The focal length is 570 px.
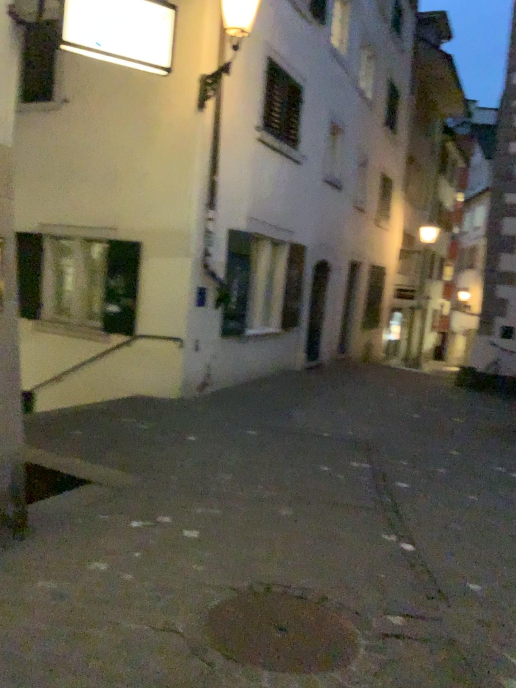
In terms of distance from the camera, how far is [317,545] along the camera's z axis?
3709 mm

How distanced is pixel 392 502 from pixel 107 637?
2.90 meters

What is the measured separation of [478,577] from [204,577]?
165cm

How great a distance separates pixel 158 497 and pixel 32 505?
0.89 m

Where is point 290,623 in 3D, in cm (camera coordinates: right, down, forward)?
(16, 134, 269)

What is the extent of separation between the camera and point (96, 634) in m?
2.38

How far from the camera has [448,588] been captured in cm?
327

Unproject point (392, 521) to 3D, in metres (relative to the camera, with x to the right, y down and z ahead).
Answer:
(1.01, 1.38, 4.28)

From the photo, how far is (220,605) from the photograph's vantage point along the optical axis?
278 cm

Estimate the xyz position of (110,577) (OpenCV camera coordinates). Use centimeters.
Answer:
(-75, 123, 293)

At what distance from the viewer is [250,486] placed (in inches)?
188

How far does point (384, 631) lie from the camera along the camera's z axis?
2.73m

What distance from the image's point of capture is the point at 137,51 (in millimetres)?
3740

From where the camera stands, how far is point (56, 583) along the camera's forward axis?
2805mm

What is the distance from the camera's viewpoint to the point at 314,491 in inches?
190
